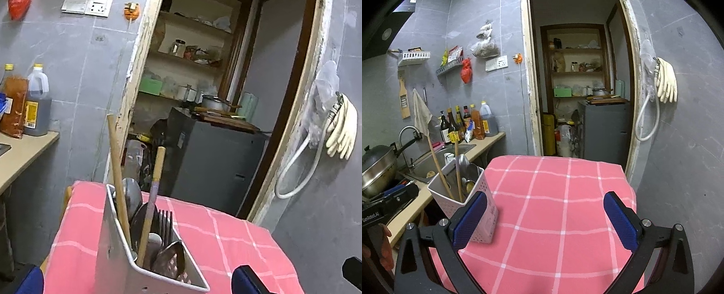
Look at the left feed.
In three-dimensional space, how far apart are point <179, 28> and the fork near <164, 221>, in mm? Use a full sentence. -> Taking depth into account, point <179, 28> and the fork near <164, 221> are 2111 millimeters apart.
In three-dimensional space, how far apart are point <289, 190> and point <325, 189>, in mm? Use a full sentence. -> Taking depth into account, point <289, 190> and point <325, 189> are 194 millimeters apart.
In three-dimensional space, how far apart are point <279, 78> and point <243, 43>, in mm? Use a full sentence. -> Taking depth into account, point <279, 78> and point <243, 43> are 703 millimeters apart.
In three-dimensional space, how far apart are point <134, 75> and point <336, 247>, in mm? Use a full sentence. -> Taking depth into account, point <134, 75> and point <336, 247> are 950 millimeters apart.
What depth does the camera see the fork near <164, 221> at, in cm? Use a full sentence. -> The z-distance from the camera to the fork near <164, 221> is 24.4 centimeters.
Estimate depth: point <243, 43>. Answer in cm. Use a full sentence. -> From where the picture was taken, point <243, 43> is about 196.1 centimeters away.
